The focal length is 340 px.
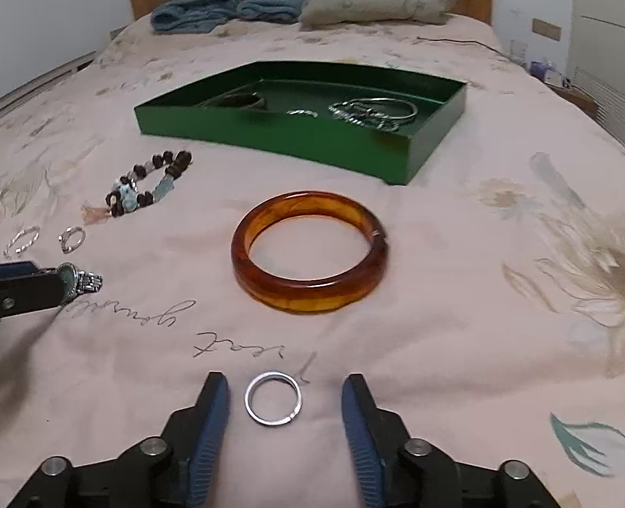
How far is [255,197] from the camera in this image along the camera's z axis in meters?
0.206

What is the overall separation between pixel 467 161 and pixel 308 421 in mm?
214

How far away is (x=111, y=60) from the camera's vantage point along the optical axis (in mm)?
1166

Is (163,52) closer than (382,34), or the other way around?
(382,34)

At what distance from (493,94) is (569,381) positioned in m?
0.464

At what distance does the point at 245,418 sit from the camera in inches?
4.11

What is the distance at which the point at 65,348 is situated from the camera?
0.127m

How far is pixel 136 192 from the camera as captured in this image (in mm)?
225

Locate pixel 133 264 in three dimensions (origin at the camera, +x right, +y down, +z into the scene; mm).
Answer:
(-96, 4, 167)

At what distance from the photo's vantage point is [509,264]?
150mm

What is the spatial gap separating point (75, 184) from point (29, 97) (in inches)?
75.71

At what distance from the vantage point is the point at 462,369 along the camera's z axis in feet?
0.369

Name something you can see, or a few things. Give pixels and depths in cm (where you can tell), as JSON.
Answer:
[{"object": "pink floral bedspread", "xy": [555, 303], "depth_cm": 13.0}, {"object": "small silver ring", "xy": [273, 399]}, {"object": "amber bangle", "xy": [309, 259]}]

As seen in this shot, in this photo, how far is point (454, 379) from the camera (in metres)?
0.110

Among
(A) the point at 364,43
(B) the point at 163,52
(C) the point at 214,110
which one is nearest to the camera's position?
(C) the point at 214,110

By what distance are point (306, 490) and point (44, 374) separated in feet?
0.425

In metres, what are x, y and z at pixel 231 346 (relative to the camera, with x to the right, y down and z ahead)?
(-0.031, 0.036, 0.128)

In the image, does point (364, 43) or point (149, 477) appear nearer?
point (149, 477)
